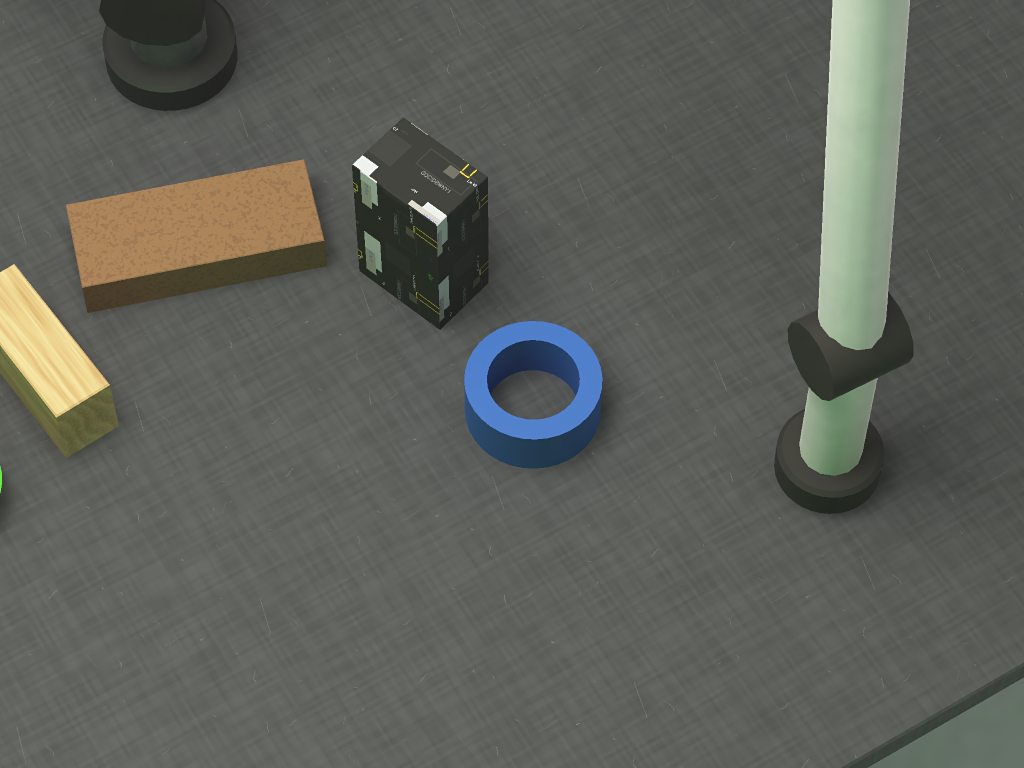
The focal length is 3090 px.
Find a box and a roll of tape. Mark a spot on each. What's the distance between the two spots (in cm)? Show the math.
Box: pixel (196, 235), depth ~ 260.5 cm
Roll of tape: pixel (537, 355), depth ~ 256.5 cm
Difference in the image plane ~ 30.4 cm
Depth difference = 260.5 - 256.5 = 4.0 cm
Distance = sqrt(difference in the image plane**2 + depth difference**2) = sqrt(30.4**2 + 4.0**2) = 30.7 cm
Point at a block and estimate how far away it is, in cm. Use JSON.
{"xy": [51, 369], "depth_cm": 250.4}
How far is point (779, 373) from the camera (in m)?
2.58
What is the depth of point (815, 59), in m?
2.75
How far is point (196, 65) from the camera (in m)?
2.70
